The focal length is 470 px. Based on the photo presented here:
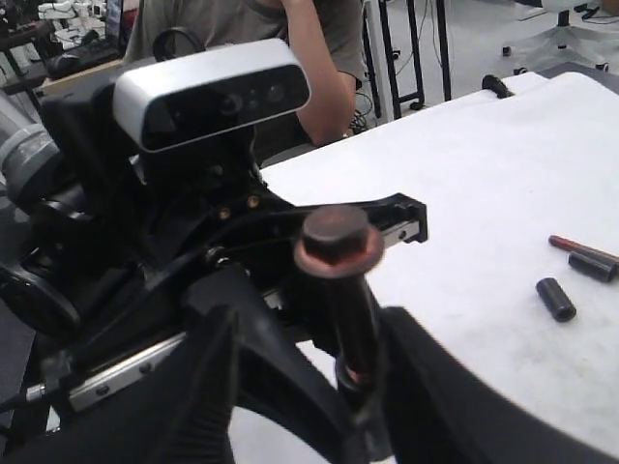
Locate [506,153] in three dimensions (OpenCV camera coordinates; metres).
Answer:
(0.246, -0.072, 0.599)

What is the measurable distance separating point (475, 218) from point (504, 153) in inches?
5.49

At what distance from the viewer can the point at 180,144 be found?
0.180 meters

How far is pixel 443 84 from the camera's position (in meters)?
2.348

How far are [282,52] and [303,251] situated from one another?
0.104 meters

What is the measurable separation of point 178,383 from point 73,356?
0.351 ft

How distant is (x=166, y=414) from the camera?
7.1 cm

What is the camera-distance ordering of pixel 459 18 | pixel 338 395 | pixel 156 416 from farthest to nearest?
pixel 459 18 > pixel 338 395 > pixel 156 416

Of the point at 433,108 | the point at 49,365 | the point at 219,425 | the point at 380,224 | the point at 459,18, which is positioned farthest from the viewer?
the point at 459,18

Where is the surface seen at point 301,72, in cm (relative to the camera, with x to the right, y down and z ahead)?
(-0.4, -5.5, 18.9)

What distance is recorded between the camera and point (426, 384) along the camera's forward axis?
0.083 metres

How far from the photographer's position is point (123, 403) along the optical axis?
0.074 metres

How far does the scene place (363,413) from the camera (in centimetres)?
12.9

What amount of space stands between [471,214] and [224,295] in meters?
0.411

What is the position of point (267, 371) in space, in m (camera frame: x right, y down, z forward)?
(-0.013, 0.050, 0.147)

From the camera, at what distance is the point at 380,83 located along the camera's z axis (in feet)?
6.781

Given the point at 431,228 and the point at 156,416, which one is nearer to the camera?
the point at 156,416

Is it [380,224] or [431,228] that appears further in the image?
[431,228]

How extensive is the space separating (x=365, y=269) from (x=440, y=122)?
2.110 feet

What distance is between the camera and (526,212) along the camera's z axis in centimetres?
49.9

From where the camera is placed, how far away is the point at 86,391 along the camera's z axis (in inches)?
6.26

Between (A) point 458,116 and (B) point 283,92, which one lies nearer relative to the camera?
(B) point 283,92

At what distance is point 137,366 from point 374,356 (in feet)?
0.300
